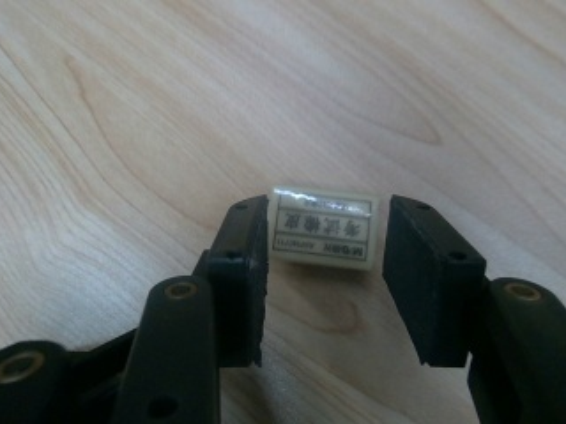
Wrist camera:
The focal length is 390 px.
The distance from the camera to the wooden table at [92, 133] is 136 millimeters.
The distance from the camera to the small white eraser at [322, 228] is 112 millimeters.
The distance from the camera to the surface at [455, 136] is 126 millimeters.
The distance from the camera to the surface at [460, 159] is 125 millimeters.
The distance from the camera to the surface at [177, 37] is 140 millimeters.
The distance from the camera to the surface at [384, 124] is 128 millimeters.
